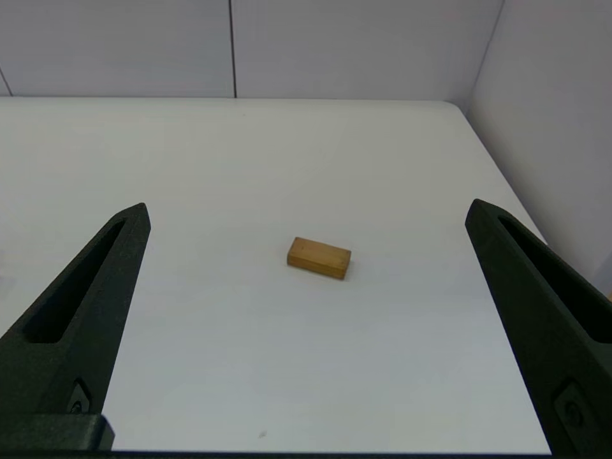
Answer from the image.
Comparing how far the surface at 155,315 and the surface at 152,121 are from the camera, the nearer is the surface at 155,315.
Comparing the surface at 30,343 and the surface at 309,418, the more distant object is the surface at 309,418.
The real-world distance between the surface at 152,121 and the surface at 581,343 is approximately 61.2 cm.
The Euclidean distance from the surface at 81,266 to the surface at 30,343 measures 2.4 cm.
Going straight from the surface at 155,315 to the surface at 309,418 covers 15.1 cm.
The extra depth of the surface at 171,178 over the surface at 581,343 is 40.8 cm.
